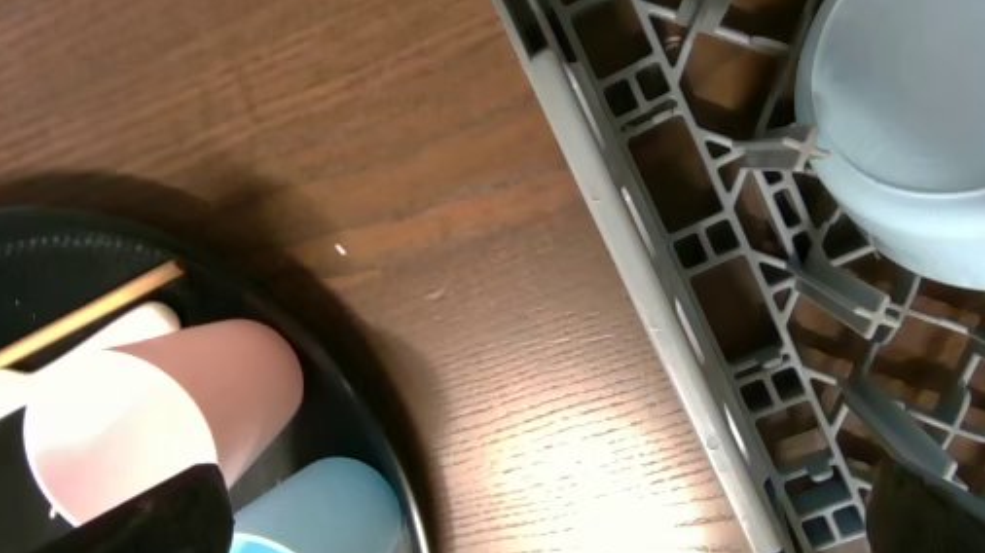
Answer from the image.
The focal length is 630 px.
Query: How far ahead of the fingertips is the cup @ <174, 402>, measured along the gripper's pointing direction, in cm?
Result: 11.4
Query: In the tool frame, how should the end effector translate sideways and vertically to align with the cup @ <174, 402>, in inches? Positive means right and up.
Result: [-5.3, -2.4]
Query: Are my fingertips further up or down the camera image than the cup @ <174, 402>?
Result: down
